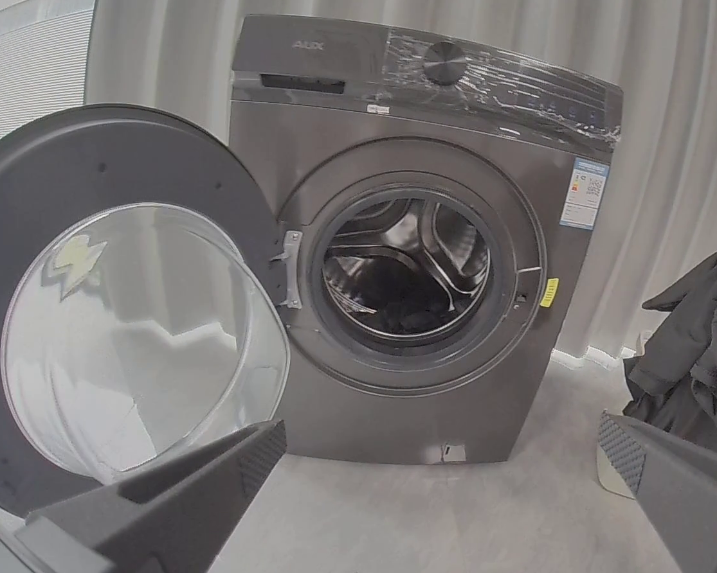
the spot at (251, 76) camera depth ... 406 millimeters
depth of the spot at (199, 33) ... 711 millimeters
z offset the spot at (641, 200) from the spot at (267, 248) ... 334 millimeters
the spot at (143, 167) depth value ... 268 millimeters
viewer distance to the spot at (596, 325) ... 1009 millimeters
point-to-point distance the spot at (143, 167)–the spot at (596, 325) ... 1301 millimeters
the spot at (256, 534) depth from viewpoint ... 563 millimeters
